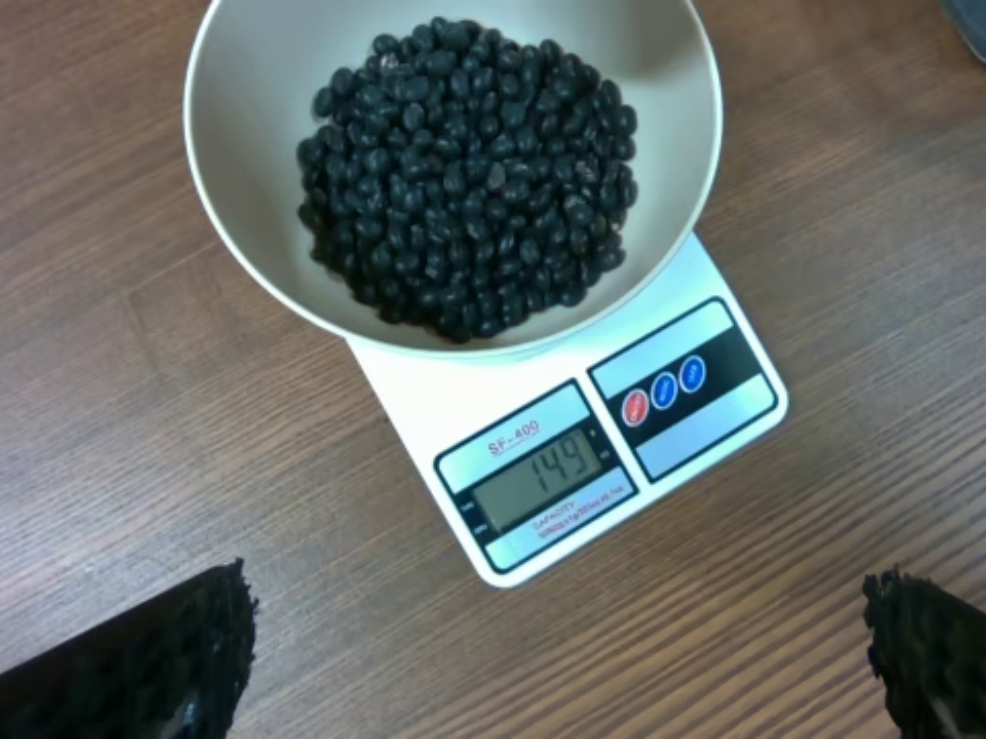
the white scale at column 555, row 438 along-axis offset from fingertips (cm): 16.5
the white scale at column 555, row 438 lateral offset from the fingertips (cm; positive means right): -0.8
the bowl at column 272, row 50 vertical misalignment, end effector frame (cm; count up as positive): 7.1
the bowl at column 272, row 50 distance along gripper axis (cm): 18.7
the bowl at column 272, row 50 lateral side vs the fingertips: left
